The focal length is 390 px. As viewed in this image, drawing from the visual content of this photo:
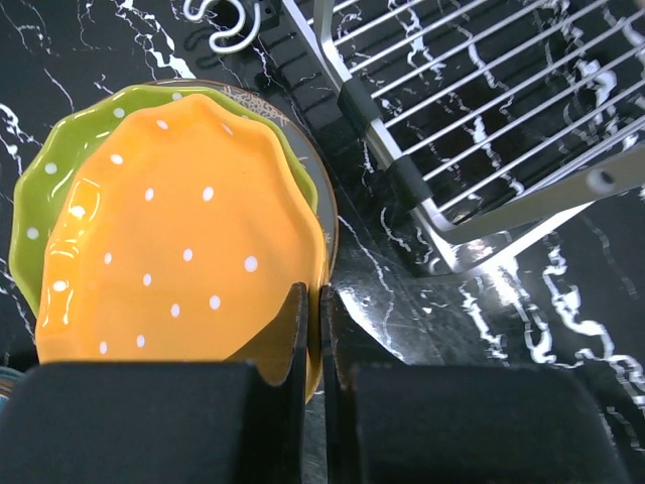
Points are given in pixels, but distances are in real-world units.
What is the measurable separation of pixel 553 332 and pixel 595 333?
37 millimetres

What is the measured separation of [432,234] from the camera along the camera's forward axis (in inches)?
9.68

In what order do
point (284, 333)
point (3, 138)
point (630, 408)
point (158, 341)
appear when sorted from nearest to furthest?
1. point (284, 333)
2. point (158, 341)
3. point (3, 138)
4. point (630, 408)

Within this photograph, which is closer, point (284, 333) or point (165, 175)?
point (284, 333)

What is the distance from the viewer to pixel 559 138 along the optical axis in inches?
13.22

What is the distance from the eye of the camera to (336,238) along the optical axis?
279mm

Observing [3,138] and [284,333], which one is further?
[3,138]

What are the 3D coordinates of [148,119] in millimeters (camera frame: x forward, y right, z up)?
(208, -93, 67)

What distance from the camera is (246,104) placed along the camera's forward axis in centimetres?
27.8

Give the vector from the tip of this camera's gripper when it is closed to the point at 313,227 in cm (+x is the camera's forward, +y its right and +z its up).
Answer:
(0.6, -0.2, 2.7)

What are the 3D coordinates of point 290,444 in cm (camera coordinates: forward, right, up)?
(6.1, -0.5, -3.1)

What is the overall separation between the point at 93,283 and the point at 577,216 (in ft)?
1.19

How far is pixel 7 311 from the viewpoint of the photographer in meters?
0.28

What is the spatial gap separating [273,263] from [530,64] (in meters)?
0.31

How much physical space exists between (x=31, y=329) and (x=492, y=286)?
0.35 m

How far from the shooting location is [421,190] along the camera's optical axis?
23.1 centimetres

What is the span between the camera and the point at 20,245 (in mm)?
243

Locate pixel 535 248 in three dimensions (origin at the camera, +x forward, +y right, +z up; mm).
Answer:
(324, 176, -2)

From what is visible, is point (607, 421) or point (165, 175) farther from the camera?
point (607, 421)

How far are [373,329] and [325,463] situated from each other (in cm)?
10.6

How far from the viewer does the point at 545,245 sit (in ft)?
1.07

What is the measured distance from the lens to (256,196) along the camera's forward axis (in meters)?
0.18

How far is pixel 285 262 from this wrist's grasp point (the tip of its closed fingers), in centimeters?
2.5

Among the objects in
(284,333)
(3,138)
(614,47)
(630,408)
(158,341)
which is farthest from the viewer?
(614,47)

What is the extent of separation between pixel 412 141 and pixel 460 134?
4.2cm

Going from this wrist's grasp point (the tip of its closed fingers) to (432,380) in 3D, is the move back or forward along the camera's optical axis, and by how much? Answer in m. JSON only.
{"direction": "back", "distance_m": 0.116}

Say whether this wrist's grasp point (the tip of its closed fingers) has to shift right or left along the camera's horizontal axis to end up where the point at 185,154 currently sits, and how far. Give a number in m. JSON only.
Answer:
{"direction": "left", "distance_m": 0.070}
